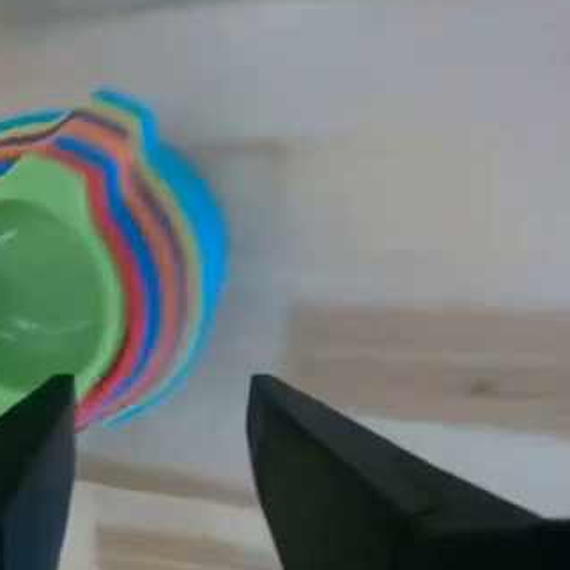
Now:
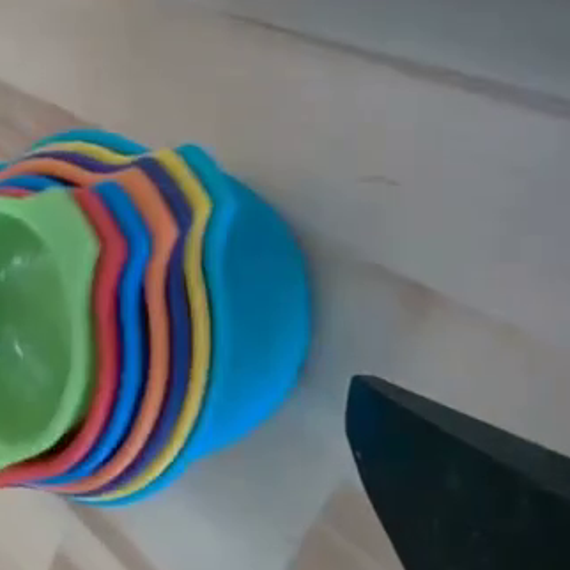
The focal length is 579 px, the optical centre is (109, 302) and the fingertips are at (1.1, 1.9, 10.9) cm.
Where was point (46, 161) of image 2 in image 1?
out of view
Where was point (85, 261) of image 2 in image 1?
[78, 195]
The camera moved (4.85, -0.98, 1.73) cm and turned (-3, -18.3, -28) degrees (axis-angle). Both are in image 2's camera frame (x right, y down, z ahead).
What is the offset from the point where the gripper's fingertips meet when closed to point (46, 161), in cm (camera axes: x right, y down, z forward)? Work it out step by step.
Same point in image 1: out of view, so can't triangulate
Depth: about 12.1 cm
Right of the camera = (x - centre x) * depth / focal length = (46 - 109) * 12.1 / 579 = -1.3 cm
Down from the camera = (y - centre y) * depth / focal length = (161 - 302) * 12.1 / 579 = -2.9 cm
From the fingertips = (right, down, depth) - fingertips = (-1.3, -2.9, 12.1) - (1.1, 1.9, 10.9) = (-2.4, -4.8, 1.2) cm
Between the fingers? no
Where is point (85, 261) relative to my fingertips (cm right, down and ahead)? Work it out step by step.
Same point in image 1: (78, 195)
Lens distortion: small
Corrected for the turn = (78, 195) rotated by (3, 18.3, 28) degrees = (326, 202)
Shift in x = 326 - 85 = 241 px
Pixels from centre = 326 - 109 = 217 px
Depth = (focal length * move right - pixels from centre * move ahead) / shift = (579 * 4.85 - 217 * 1.73) / 241 = (2808.15 - 375.41) / 241 = 2432.74 / 241 = 10.1 cm
Right of the camera = (x - centre x) * depth / focal length = (85 - 109) * 10.1 / 579 = -0.4 cm
Down from the camera = (y - centre y) * depth / focal length = (261 - 302) * 10.1 / 579 = -0.7 cm
From the fingertips = (right, down, depth) - fingertips = (-0.4, -0.7, 10.1) - (1.1, 1.9, 10.9) = (-1.5, -2.6, -0.8) cm
Between the fingers? no
